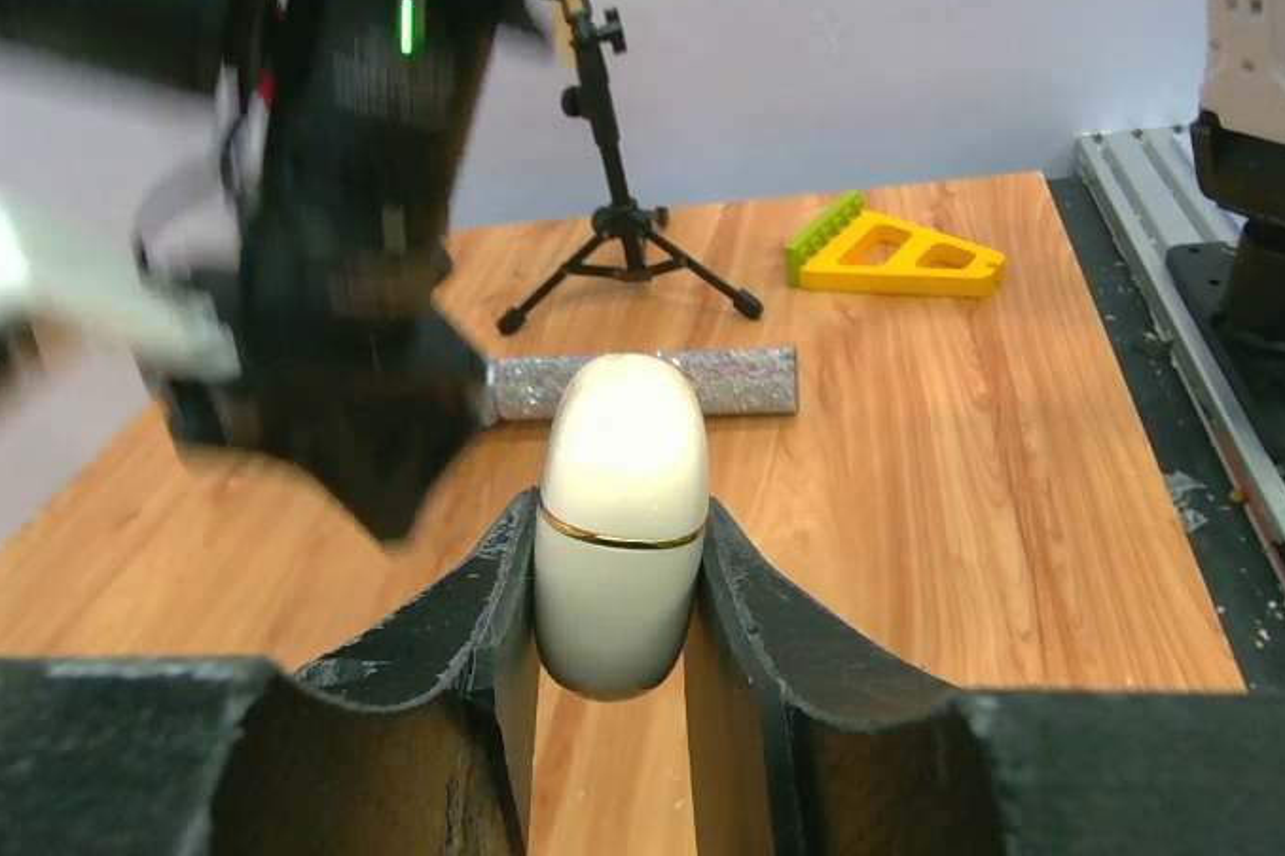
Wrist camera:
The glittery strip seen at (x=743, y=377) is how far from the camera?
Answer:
47.5 centimetres.
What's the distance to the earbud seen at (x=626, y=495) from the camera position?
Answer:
10.1 centimetres.
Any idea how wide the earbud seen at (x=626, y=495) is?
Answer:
2.2 centimetres.
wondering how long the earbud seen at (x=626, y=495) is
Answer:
4.6 centimetres.
